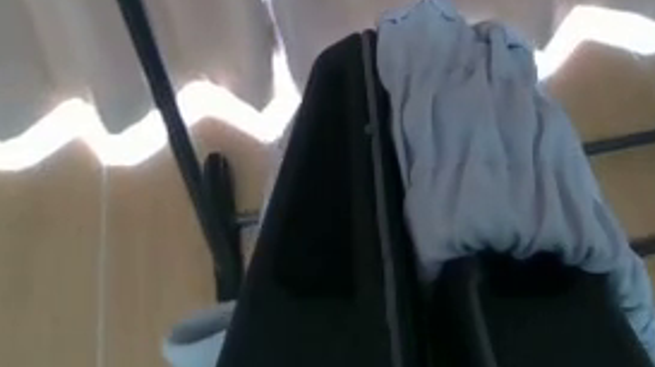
Tell me the distance between the camera and the spot at <77, 241>. (in inches) Number only.
43.8

Depth estimate for the spot at <89, 181>, please. (in inches) Number only.
46.0

distance camera the spot at <200, 29>
(in inches) Number only.
41.6

How far back from the lens is the spot at <145, 130>, in inches? Number only.
46.5

Give me the depth of the spot at <58, 159>. (in inches) Number only.
47.1

Camera-to-spot at <118, 291> range, in inches? Number only.
41.8

Report the depth value at the spot at <58, 128>. (in inches) Number only.
47.1

How far do you reckon the spot at <58, 159> is from the spot at <118, 291>, in inches? Number only.
10.3

